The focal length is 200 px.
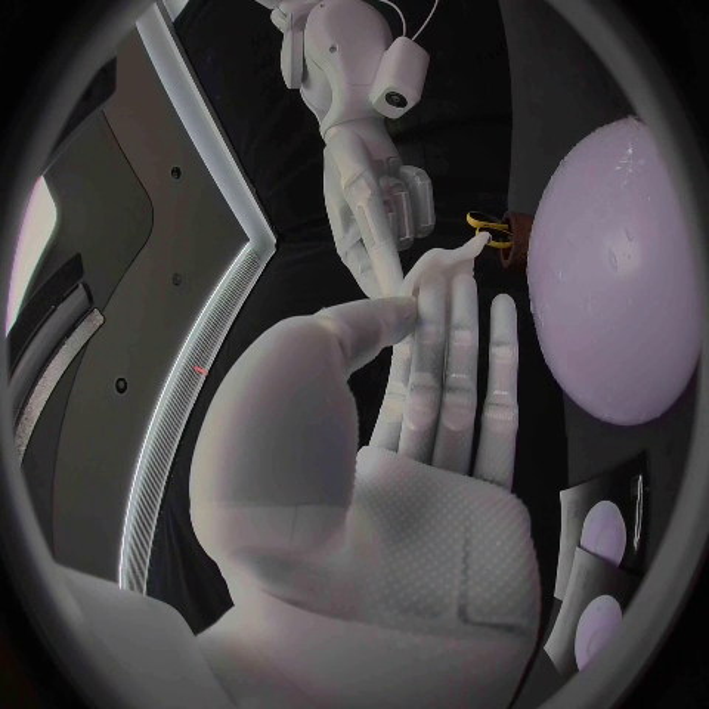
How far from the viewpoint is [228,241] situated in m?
1.10

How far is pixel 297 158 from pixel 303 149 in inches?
2.50

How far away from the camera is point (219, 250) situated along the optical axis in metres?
1.07

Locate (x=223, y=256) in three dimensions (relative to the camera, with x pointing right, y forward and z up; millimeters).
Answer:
(-891, 1098, 534)

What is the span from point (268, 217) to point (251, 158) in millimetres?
380

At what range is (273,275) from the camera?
122.4 centimetres

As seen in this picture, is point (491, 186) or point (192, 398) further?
point (192, 398)

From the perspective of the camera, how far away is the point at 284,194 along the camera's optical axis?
1.14 m

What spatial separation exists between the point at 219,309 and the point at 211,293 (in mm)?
104

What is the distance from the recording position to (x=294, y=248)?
4.173 ft

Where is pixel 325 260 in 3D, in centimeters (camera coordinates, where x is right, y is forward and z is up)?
(-18.0, 108.3, 43.5)

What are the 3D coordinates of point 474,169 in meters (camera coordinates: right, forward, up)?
(0.565, 0.702, 0.721)

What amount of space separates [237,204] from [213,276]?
441mm

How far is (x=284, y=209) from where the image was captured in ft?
3.99

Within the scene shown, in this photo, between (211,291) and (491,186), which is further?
(211,291)

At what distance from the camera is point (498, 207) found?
30.33 inches

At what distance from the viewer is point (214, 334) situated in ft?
3.59

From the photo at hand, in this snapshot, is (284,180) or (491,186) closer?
(491,186)

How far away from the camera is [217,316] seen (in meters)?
1.10

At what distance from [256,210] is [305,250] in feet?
1.59

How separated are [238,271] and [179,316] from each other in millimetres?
462
